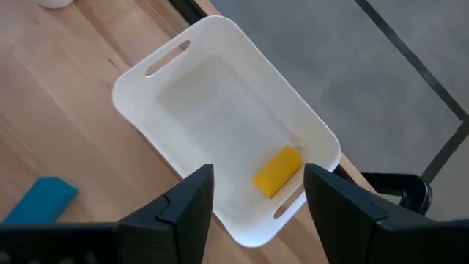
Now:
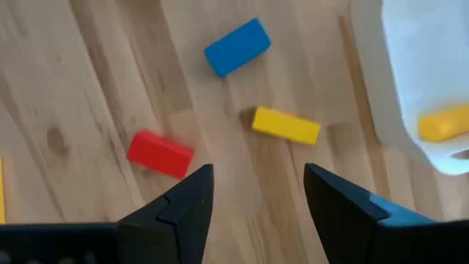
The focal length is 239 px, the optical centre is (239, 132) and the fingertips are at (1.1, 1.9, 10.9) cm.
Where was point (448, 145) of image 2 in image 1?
[274, 201]
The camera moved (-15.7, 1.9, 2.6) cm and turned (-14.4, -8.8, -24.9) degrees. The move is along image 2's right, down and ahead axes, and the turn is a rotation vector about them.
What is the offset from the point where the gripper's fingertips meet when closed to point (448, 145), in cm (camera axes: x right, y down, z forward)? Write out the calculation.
Same point in image 1: (274, 201)
Lens distortion: small
With the camera's turn undone = (274, 201) rotated by (14.4, 8.8, 24.9) degrees = (290, 158)
Shift in x = 290 − 448 = -158 px
Pixels from centre = 290 − 239 = 51 px
Depth = (focal length × move right − pixels from centre × move ahead) / shift = (239 × (-15.7) − 51 × 2.6) / (-158) = (-3752.3 − 132.6) / (-158) = -3884.9 / (-158) = 24.6 cm
Right of the camera ≈ 21.9 cm
Down from the camera ≈ 1.3 cm
Offset = (right, down, depth) − fingertips = (21.9, 1.3, 24.6) − (1.1, 1.9, 10.9) = (20.8, -0.6, 13.7) cm
Between the fingers? no
